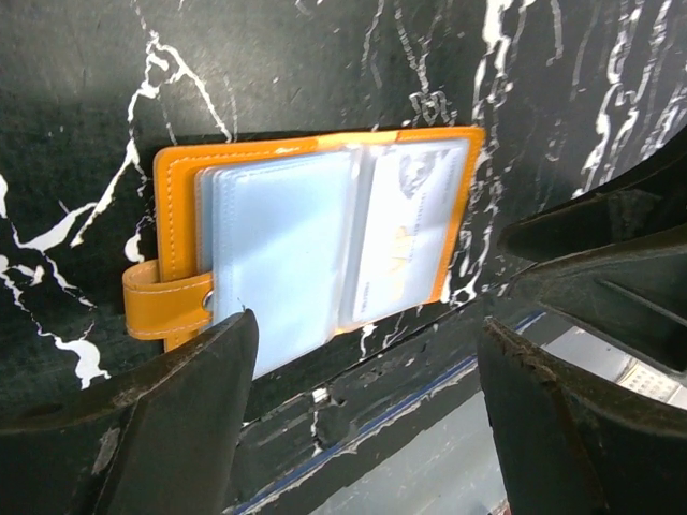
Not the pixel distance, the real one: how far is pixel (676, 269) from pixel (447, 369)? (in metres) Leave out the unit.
0.202

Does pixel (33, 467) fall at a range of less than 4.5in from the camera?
Yes.

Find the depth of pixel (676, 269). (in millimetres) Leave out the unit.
178

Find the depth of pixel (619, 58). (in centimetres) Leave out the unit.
29.2

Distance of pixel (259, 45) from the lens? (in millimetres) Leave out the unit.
149

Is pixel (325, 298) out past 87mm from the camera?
Yes.

